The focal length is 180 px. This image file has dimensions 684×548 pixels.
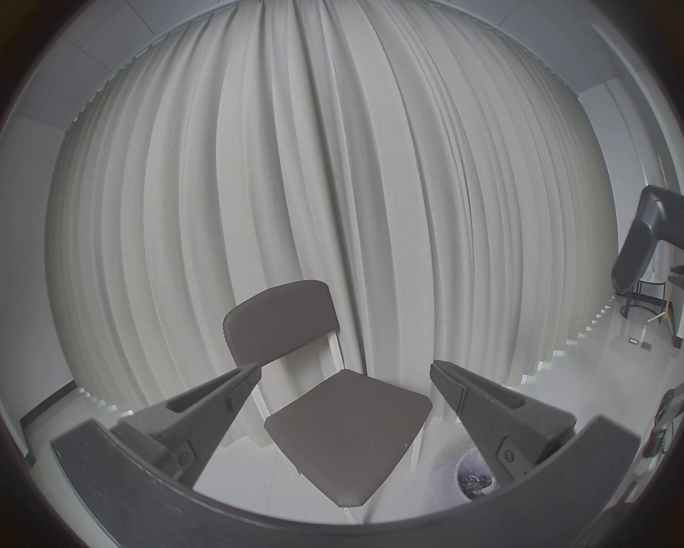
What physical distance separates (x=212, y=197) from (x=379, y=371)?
36.29 inches

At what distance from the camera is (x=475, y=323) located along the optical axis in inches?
24.62

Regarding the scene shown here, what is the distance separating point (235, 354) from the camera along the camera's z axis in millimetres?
427

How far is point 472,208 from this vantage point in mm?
561

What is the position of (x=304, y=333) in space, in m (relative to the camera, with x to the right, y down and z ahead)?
(-0.118, 0.187, 0.569)

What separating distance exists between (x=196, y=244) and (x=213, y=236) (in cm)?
6.7

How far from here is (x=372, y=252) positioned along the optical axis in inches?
23.27

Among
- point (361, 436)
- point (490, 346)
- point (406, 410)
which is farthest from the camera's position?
point (490, 346)

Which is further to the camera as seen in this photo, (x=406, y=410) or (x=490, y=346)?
(x=490, y=346)

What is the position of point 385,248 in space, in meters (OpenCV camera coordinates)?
(0.154, -0.092, 0.631)

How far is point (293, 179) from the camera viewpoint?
611mm

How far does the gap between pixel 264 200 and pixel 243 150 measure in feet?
0.751

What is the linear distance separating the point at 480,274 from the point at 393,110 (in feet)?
2.256

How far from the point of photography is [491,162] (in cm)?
55.4

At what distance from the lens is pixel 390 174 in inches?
23.26

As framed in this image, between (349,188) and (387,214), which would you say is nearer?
(349,188)

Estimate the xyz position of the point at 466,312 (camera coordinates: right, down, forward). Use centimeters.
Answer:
(46.0, 14.0, 59.3)

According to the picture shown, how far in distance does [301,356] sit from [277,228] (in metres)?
0.514

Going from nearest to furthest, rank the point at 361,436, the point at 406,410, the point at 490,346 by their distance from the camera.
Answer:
the point at 361,436 < the point at 406,410 < the point at 490,346

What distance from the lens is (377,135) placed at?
573 millimetres

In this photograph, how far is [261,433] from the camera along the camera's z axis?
0.672 metres

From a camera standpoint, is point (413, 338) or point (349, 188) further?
point (413, 338)

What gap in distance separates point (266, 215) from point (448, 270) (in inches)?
27.07
